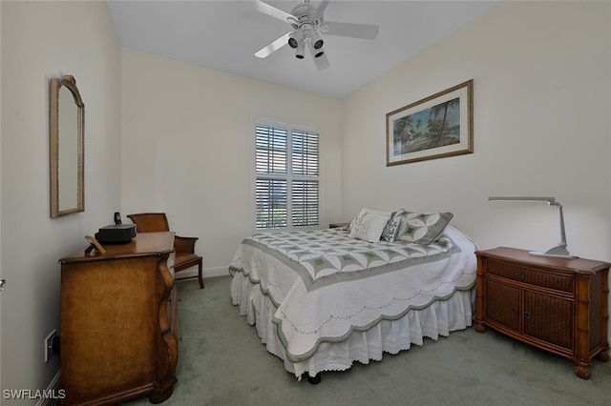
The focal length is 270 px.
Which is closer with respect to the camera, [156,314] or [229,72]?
[156,314]

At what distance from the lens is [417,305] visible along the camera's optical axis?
80.4 inches

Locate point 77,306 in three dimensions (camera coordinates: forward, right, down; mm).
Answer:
(1329, -1141, 519)

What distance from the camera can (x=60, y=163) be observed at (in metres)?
1.53

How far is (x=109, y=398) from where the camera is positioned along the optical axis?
138 cm

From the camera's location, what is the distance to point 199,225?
3.71 metres

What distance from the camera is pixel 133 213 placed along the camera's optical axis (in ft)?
10.9

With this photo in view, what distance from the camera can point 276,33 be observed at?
293cm

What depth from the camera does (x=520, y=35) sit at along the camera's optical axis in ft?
7.79

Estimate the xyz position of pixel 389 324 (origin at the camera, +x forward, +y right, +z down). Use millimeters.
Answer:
(1903, 599, 873)

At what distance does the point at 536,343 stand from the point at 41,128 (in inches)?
130

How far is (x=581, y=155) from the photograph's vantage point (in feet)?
6.61

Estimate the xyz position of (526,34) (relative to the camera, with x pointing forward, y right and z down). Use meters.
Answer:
(2.33, 1.94, -1.48)

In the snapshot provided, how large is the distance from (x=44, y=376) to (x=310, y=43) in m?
2.87

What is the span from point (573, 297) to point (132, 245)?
2825 millimetres

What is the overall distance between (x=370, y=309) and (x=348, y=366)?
1.23 ft

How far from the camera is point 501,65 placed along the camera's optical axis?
2520mm

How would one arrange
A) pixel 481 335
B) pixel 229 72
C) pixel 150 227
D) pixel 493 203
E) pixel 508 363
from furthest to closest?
pixel 229 72
pixel 150 227
pixel 493 203
pixel 481 335
pixel 508 363

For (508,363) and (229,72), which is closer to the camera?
(508,363)

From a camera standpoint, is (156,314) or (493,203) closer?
(156,314)

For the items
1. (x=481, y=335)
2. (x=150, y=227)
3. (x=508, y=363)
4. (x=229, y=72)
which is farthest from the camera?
(x=229, y=72)

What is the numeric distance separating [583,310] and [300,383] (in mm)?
1832

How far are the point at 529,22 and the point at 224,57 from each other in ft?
10.6
